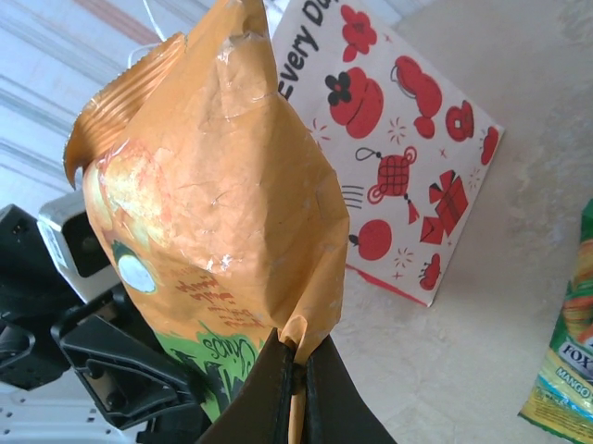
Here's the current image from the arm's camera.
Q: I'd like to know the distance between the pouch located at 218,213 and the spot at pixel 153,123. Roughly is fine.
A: ~34 mm
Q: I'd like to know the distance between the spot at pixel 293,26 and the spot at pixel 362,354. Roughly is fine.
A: ~344 mm
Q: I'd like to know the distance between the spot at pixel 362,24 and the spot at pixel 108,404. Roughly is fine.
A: ~324 mm
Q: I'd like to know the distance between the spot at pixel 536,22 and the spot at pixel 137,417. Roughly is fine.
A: ~548 mm
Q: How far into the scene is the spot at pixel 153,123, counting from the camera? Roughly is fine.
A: Close to 103 mm.
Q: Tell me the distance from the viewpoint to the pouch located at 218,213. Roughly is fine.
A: About 94 mm from the camera.
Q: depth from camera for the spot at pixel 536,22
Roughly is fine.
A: About 423 mm from the camera.
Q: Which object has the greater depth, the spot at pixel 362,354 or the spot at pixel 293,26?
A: The spot at pixel 362,354 lies farther out.
